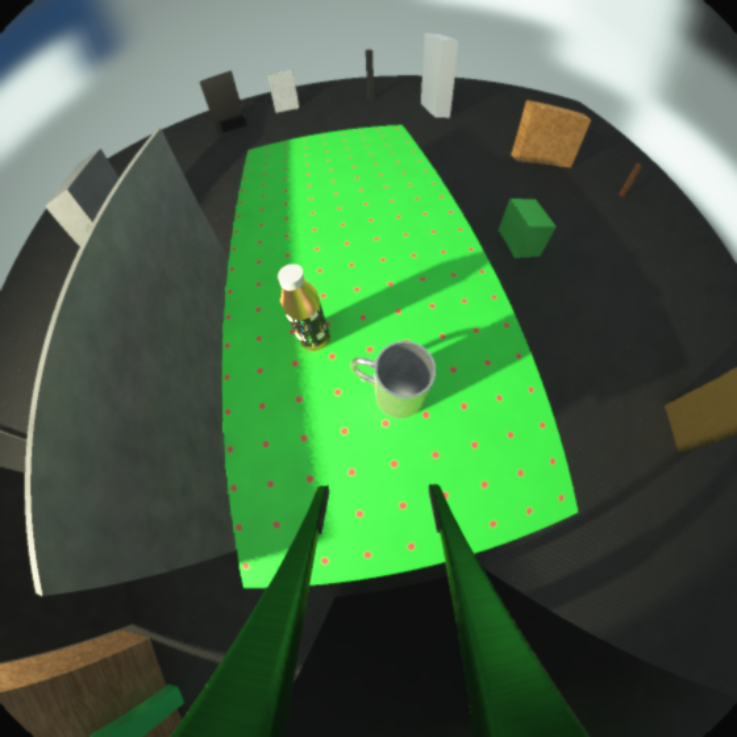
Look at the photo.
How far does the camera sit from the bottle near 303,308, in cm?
about 37.7 centimetres
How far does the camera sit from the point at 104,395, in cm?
about 42.3 centimetres
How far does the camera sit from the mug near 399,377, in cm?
about 45.7 centimetres
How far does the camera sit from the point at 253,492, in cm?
about 40.0 centimetres
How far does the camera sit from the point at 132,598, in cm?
about 82.8 centimetres
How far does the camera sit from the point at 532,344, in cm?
about 123.5 centimetres
